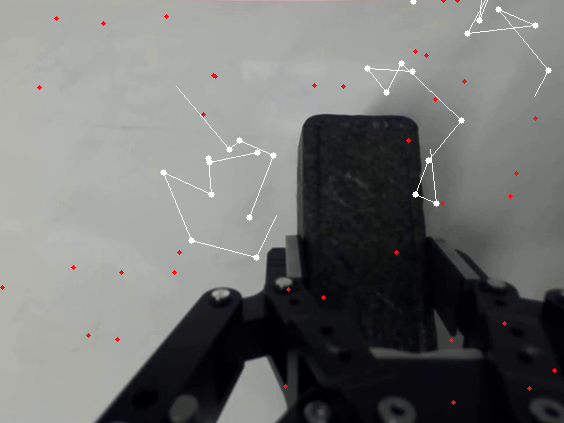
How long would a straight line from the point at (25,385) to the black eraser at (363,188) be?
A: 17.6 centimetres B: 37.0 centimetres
A
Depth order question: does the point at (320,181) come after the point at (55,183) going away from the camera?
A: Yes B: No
B
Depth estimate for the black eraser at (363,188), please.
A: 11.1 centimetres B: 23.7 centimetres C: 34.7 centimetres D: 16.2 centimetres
D
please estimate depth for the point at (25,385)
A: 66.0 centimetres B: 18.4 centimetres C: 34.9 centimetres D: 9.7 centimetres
B
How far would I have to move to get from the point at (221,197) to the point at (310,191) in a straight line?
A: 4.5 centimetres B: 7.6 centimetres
B
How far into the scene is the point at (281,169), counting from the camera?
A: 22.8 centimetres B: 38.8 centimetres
A
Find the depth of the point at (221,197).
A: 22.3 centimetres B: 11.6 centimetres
A
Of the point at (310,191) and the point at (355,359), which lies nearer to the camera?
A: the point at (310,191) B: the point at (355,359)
B
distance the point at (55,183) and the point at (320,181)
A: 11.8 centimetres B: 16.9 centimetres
B
